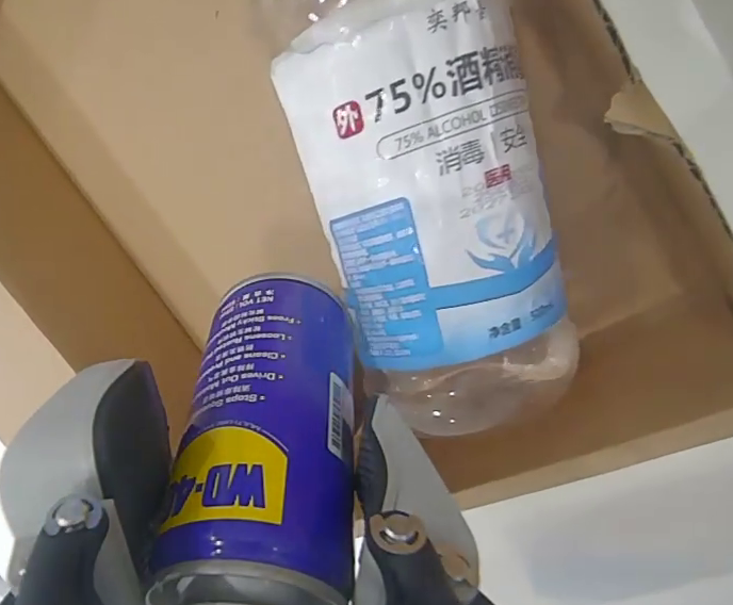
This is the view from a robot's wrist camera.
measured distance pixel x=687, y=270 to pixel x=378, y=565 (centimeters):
14.8
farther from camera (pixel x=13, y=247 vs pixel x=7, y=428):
pixel x=7, y=428
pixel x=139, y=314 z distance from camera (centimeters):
24.9
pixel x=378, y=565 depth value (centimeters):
8.4
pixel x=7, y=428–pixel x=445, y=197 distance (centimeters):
40.0
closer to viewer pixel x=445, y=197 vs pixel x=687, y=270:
pixel x=445, y=197
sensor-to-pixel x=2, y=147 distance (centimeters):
23.6
